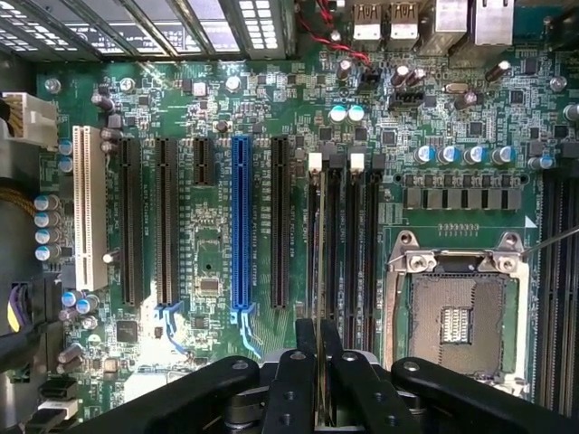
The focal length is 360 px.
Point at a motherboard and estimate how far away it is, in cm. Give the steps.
Location: (262, 194)
Endpoints: (56, 240), (540, 217)
Apparent span = √((540 − 56)² + (240 − 217)²) = 485 px
Physical span ≈ 26.5 cm
Distance = focal length × physical span / apparent span = 360 × 26.5 / 485 = 19.7 cm
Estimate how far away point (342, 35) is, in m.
0.18
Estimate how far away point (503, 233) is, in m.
0.19
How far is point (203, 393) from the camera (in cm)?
8.6
